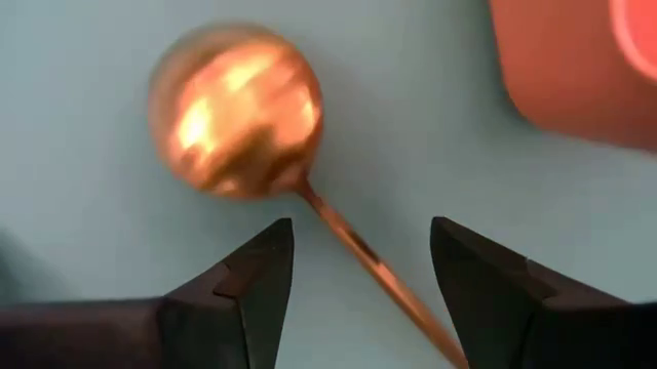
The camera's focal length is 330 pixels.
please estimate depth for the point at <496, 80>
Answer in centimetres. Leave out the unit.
12.0
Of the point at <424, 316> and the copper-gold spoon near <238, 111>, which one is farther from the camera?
point at <424, 316>
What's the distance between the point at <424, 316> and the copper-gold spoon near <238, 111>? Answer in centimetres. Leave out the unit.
9.8
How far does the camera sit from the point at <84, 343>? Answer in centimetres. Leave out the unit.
3.6
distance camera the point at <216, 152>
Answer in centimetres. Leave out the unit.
8.6
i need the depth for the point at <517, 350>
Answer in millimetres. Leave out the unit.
66
